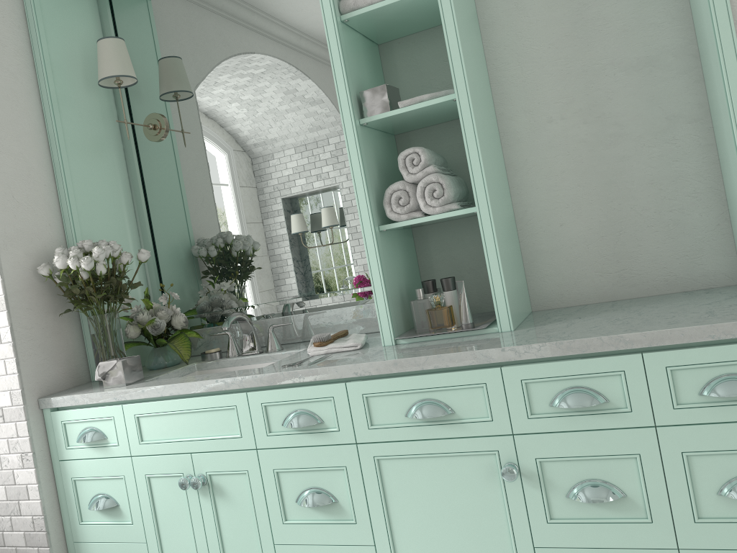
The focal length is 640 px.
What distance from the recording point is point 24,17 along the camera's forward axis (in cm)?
300

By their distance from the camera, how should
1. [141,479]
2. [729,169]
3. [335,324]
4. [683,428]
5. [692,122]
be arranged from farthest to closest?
[335,324] > [141,479] > [692,122] > [729,169] > [683,428]

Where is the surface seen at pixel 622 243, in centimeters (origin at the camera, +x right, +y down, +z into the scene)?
(99, -2, 248)

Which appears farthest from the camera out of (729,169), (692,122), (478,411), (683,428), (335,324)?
(335,324)

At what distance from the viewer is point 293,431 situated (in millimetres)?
2262

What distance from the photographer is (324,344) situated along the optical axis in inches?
99.2

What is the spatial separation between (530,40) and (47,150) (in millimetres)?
2231

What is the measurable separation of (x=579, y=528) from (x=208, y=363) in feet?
5.81

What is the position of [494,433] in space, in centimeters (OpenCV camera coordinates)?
(39, 57, 198)

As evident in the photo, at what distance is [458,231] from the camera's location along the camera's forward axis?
2.72m

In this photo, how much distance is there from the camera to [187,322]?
10.1 feet

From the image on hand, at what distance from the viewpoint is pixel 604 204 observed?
2495 millimetres

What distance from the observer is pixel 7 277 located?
106 inches

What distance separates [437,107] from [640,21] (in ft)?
2.74

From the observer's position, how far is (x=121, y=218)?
3.27 meters

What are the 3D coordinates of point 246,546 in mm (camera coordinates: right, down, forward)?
(-454, 1107, 2376)

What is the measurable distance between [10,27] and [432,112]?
6.58 feet

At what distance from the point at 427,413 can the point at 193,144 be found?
191cm

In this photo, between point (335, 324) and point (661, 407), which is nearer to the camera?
point (661, 407)

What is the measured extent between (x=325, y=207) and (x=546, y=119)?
105 cm

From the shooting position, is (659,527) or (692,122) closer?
(659,527)

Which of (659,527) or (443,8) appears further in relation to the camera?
(443,8)

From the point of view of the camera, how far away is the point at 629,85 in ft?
7.99
